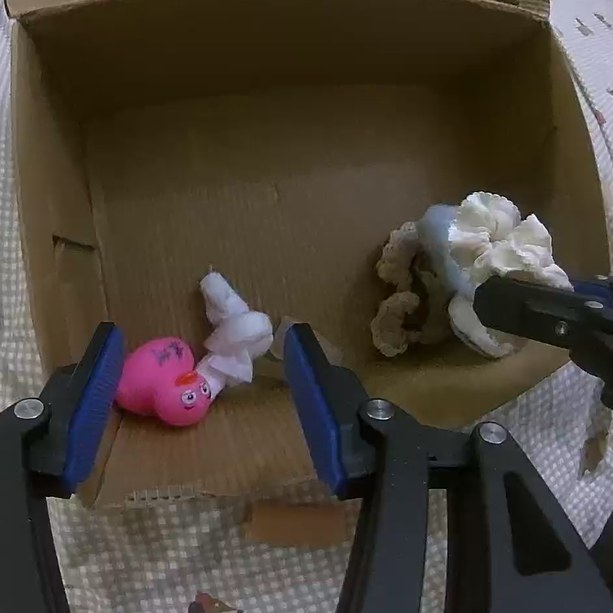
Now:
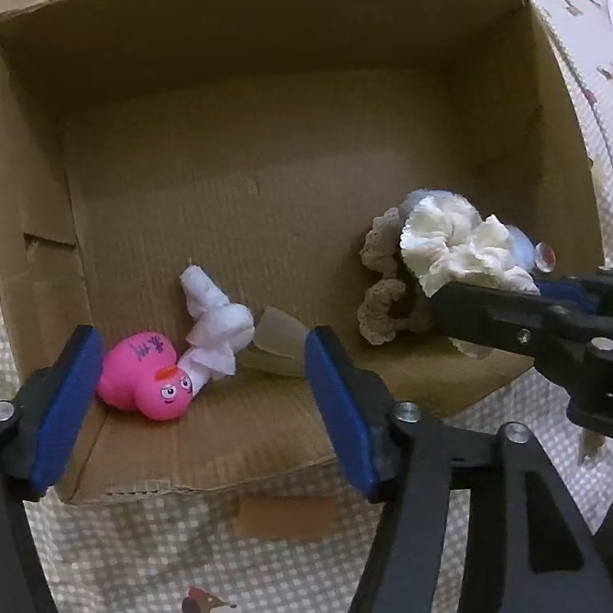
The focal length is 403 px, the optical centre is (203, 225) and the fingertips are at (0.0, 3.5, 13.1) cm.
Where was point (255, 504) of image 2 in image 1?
[267, 511]
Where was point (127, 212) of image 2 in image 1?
[148, 217]
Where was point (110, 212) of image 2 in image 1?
[131, 217]
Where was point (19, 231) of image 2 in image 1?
[49, 231]
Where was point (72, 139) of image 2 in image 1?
[94, 141]
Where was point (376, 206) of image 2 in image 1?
[393, 220]
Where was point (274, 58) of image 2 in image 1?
[299, 70]
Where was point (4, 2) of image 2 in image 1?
out of view
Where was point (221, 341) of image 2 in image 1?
[240, 348]
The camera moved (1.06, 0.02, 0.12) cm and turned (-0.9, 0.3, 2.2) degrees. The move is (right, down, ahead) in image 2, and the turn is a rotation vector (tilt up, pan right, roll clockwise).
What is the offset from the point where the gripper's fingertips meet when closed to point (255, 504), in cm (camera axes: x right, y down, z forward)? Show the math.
In image 1: (267, 511)
Lens distortion: too large to triangulate
Estimated depth ≈ 16.8 cm
Right of the camera ≈ 2.6 cm
Down from the camera ≈ 14.2 cm
Offset = (right, down, depth) - fingertips = (2.6, 14.2, 16.8) - (0.0, 3.5, 13.1) = (2.6, 10.7, 3.7) cm
Between the fingers? no
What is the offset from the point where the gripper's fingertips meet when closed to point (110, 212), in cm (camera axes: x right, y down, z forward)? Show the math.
In image 1: (131, 217)
Lens distortion: too large to triangulate
Estimated depth ≈ 22.3 cm
Right of the camera ≈ -5.3 cm
Down from the camera ≈ -0.7 cm
Offset = (right, down, depth) - fingertips = (-5.3, -0.7, 22.3) - (0.0, 3.5, 13.1) = (-5.3, -4.2, 9.2) cm
Between the fingers? no
